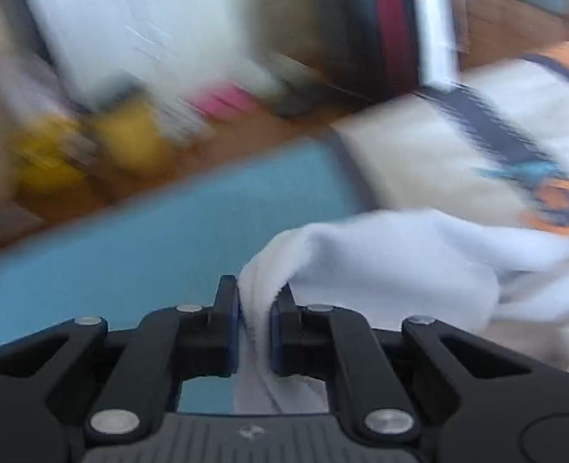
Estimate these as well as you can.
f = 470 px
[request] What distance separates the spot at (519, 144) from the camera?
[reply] 44.3 cm
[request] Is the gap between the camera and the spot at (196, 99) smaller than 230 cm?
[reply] yes
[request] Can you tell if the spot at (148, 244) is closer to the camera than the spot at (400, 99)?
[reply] yes
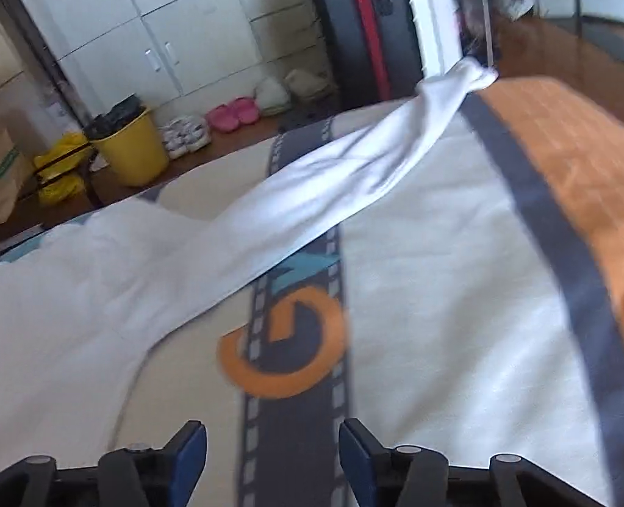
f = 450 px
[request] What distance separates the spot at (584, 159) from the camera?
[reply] 31.5 cm
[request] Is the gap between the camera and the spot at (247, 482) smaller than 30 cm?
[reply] yes
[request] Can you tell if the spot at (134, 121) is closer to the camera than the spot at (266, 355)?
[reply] no
